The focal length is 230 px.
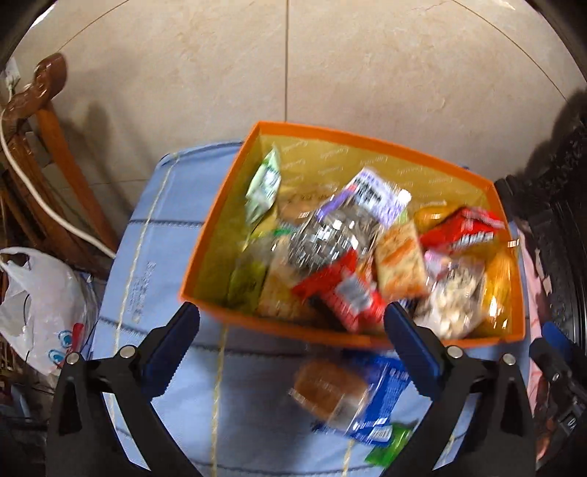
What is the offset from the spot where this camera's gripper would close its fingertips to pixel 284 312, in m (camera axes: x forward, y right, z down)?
(0.050, -0.006, 0.023)

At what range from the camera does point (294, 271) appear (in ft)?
0.627

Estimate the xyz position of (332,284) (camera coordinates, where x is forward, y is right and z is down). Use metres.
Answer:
(0.160, 0.030, 0.031)

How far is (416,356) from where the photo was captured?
0.071 m

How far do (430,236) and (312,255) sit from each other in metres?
0.136

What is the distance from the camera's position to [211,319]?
0.244 metres

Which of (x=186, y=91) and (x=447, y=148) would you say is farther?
(x=447, y=148)

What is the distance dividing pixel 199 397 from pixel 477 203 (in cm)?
45.4

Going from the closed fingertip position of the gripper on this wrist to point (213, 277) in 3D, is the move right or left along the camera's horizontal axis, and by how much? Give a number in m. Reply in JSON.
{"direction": "left", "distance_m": 0.069}

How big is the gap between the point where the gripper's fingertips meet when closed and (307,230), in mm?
84

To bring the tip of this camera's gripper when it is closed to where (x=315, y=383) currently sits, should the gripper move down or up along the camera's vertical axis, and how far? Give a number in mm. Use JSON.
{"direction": "down", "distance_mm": 99}

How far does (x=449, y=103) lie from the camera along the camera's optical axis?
226mm

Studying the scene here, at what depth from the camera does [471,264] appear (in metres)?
0.184

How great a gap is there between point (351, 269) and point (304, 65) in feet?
0.844

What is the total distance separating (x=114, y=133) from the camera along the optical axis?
1.017 feet

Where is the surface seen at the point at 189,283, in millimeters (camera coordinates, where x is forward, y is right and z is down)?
(153, -75, 30)

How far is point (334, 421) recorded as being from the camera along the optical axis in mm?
156

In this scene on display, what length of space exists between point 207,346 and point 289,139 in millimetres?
264

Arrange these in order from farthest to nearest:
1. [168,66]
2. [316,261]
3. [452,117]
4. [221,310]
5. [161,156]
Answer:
1. [161,156]
2. [452,117]
3. [168,66]
4. [316,261]
5. [221,310]

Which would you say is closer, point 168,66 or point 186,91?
point 168,66

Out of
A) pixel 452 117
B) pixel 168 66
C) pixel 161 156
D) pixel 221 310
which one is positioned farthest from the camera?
pixel 161 156

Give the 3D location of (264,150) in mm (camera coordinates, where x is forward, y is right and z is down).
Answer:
(274, -35, -119)

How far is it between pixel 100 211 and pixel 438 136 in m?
0.578

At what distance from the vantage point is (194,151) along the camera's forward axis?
350 millimetres

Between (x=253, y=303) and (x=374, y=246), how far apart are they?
12.0cm

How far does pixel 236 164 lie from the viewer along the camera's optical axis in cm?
21.0

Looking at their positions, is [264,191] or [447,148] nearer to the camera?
[264,191]
